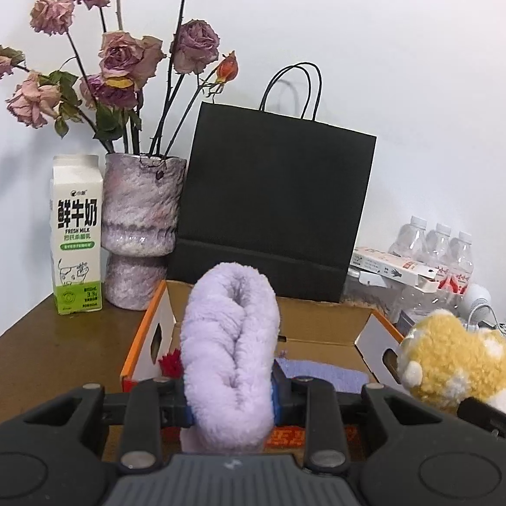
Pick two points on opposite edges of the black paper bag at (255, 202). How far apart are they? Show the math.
True span ~ 25.1 cm
Endpoints: (184, 188), (359, 223)
Span in pixels = sqrt((359 - 184)**2 + (223 - 188)**2) = 178 px
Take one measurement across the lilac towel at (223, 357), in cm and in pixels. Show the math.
True span ~ 3.4 cm
Endpoints: (181, 355), (272, 361)
Span in pixels = sqrt((272 - 181)**2 + (361 - 355)**2) = 91 px
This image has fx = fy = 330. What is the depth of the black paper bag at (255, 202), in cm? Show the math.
Distance = focal length * true span / span in pixels = 330 * 25.1 / 178 = 46.5 cm
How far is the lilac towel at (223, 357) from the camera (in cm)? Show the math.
Distance = focal length * true span / span in pixels = 330 * 3.4 / 91 = 12.3 cm
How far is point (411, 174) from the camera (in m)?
0.511
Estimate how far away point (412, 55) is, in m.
0.424
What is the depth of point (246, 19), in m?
0.425
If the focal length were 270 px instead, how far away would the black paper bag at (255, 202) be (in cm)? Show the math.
Distance = focal length * true span / span in pixels = 270 * 25.1 / 178 = 38.1 cm
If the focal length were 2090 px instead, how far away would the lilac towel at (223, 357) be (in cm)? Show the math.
Distance = focal length * true span / span in pixels = 2090 * 3.4 / 91 = 78.1 cm
